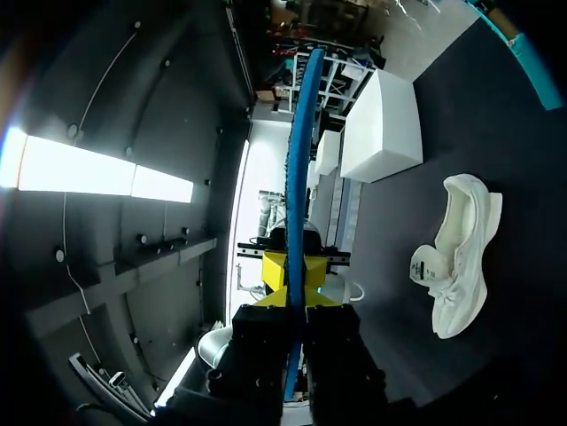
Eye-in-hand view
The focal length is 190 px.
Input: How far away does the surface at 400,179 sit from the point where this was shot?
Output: 21.1 in
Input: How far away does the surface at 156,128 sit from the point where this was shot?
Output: 81.4 in
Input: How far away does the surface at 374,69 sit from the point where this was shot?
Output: 87.3 in
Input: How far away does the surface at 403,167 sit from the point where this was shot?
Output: 19.1 in
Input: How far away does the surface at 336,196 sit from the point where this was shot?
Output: 55.1 in
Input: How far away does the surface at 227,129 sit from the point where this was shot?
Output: 183.3 in
